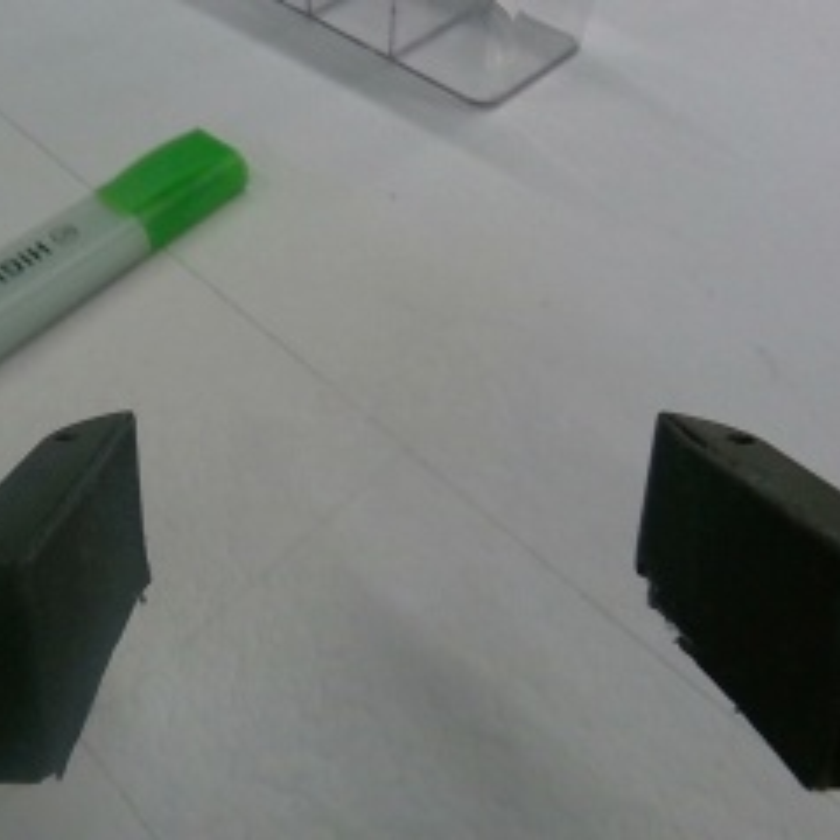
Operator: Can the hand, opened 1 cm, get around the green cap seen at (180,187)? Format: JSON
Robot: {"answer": false}
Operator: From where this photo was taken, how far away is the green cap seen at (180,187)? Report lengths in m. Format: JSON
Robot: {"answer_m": 0.214}
